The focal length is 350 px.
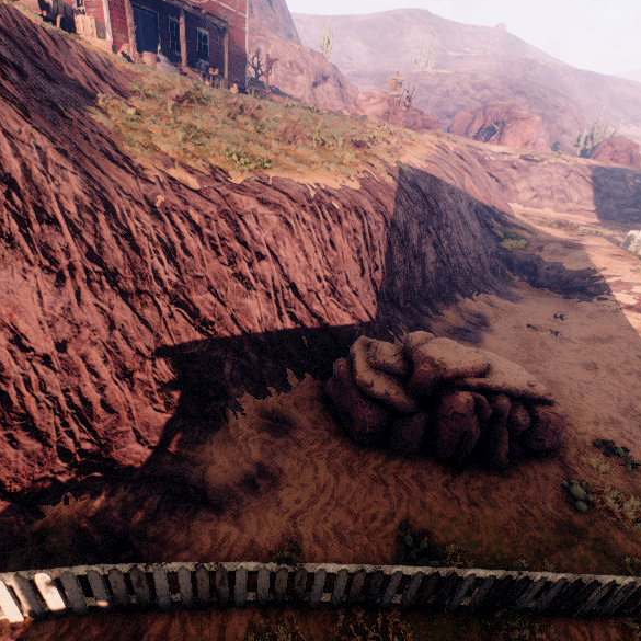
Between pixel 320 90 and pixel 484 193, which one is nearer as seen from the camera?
pixel 484 193

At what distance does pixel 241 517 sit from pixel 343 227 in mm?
8189

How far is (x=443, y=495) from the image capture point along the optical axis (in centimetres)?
672

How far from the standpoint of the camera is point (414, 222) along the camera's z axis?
45.8ft

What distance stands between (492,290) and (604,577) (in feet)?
46.1

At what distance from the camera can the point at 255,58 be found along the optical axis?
38624 mm

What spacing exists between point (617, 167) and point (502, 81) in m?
36.0

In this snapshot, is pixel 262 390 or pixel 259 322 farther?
pixel 259 322

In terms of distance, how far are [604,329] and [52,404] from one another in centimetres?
1894

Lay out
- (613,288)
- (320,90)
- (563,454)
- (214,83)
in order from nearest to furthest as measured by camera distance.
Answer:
(563,454)
(613,288)
(214,83)
(320,90)

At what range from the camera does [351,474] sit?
22.7 feet

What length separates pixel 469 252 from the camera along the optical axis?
1766 cm

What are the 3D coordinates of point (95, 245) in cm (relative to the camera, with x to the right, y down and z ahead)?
(-434, -144, 697)

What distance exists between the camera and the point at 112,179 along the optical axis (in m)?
7.78

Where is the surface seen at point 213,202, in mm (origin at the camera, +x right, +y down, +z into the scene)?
(-2725, -3010, 9090)

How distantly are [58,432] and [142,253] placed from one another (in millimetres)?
3702

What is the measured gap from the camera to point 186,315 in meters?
7.97

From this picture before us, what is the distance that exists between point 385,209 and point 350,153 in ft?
10.5

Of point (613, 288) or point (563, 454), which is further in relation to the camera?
point (613, 288)

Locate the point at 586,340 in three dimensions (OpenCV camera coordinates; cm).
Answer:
(1071, 80, 1372)

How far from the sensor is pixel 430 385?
24.2 ft

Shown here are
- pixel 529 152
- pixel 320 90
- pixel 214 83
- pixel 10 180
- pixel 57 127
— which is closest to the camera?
pixel 10 180

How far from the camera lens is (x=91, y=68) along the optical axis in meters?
11.7
